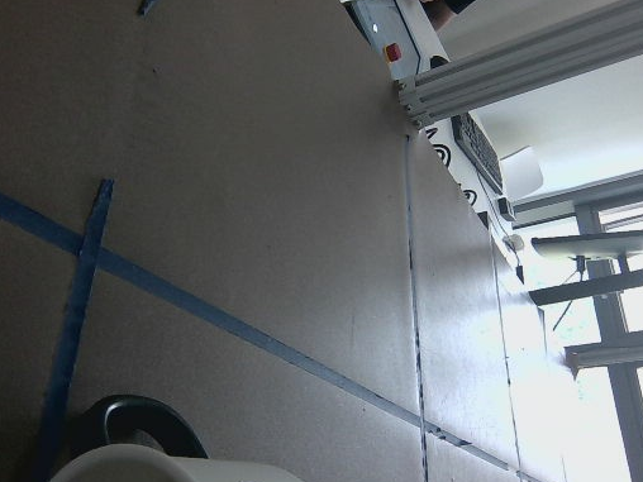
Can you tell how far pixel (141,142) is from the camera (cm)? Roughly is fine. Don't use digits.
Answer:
Thirty centimetres
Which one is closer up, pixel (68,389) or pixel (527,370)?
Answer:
Pixel (68,389)
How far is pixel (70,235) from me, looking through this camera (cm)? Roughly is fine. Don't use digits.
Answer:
Twenty-five centimetres
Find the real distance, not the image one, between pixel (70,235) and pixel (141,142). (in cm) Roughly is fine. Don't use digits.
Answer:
Seven centimetres
